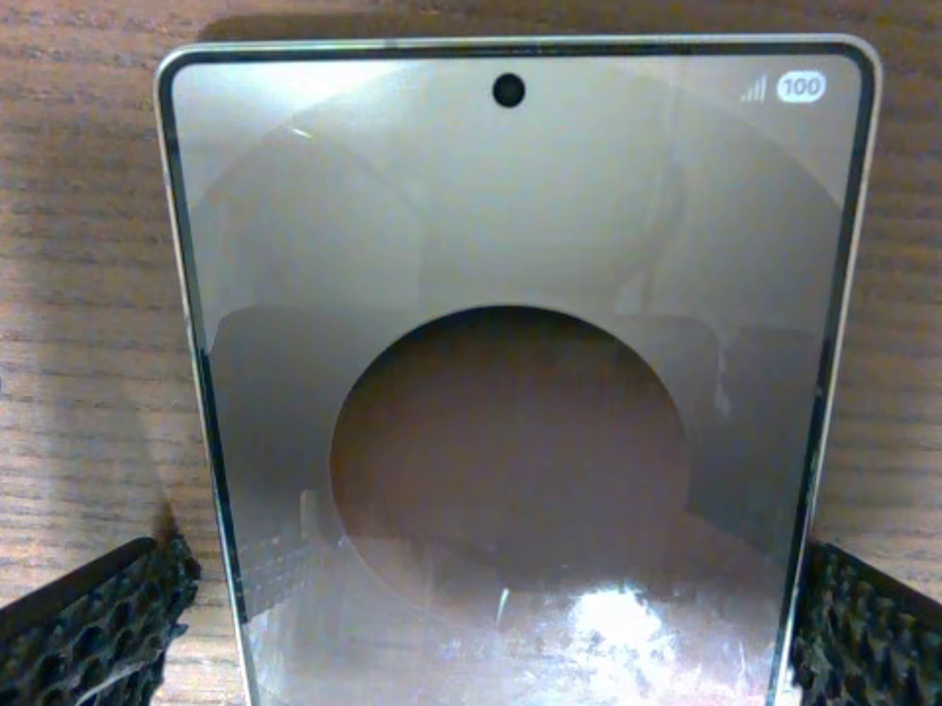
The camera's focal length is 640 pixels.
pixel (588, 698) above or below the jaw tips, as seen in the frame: below
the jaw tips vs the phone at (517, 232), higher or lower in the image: lower
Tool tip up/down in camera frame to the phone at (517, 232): up
